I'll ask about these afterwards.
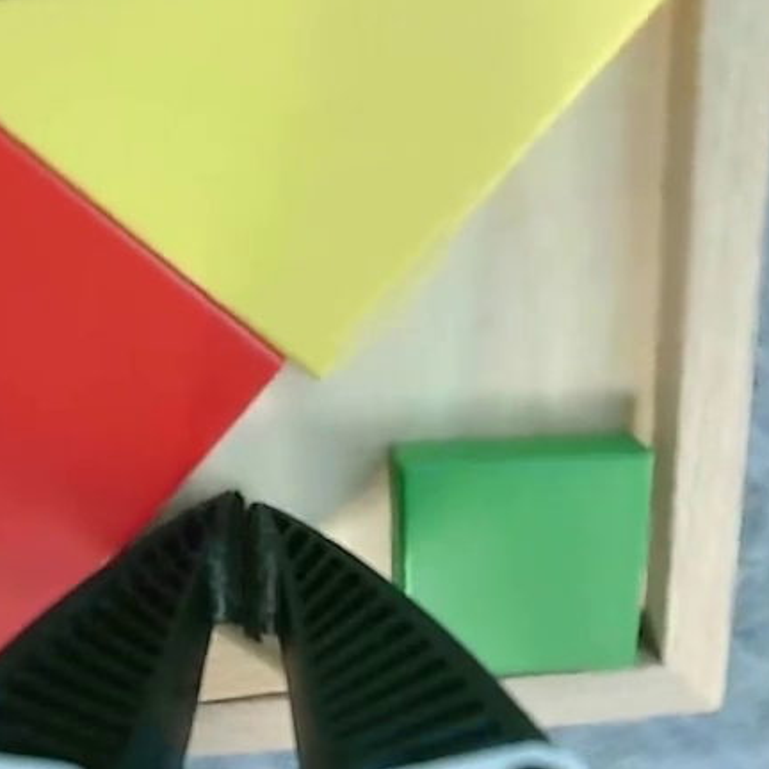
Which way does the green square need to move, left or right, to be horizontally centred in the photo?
left
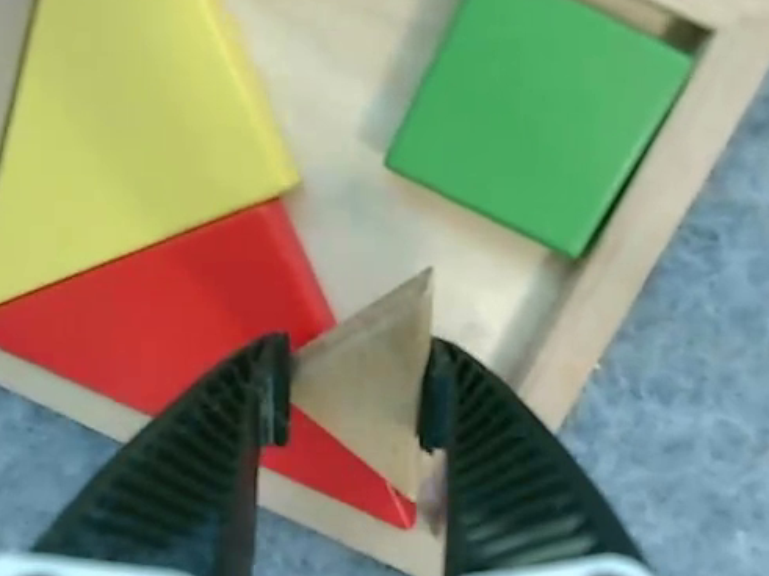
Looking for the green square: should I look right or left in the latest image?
right
